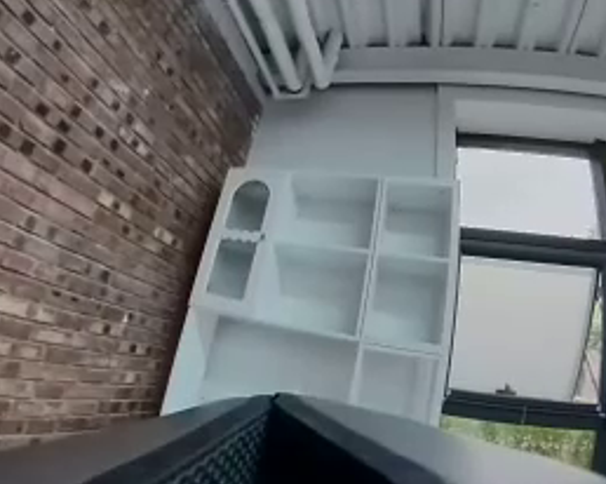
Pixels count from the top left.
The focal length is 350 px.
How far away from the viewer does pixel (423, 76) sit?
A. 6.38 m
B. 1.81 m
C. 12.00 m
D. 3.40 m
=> B
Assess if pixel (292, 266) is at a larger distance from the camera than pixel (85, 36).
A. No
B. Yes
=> B
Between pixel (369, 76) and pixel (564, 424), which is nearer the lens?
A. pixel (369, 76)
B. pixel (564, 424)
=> B
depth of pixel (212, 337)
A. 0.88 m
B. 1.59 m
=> B
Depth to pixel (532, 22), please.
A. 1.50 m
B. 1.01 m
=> A
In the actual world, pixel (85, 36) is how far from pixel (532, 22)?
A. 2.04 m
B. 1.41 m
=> A
